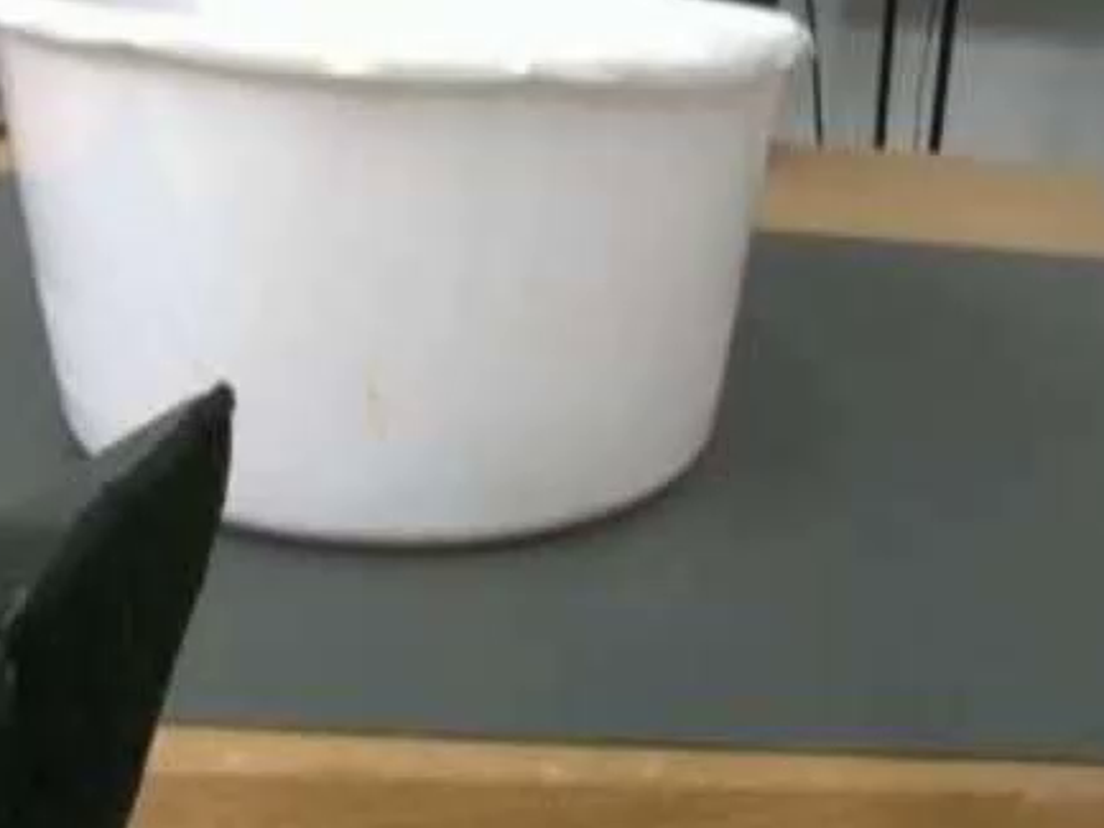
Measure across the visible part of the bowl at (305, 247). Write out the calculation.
Real span ~ 18.6 cm
Opposite edges: (29, 242), (745, 257)
Apparent span = sqrt((745 - 29)**2 + (257 - 242)**2) = 716 px
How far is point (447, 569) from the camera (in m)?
0.31
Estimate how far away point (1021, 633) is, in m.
0.31
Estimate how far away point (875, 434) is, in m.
0.41
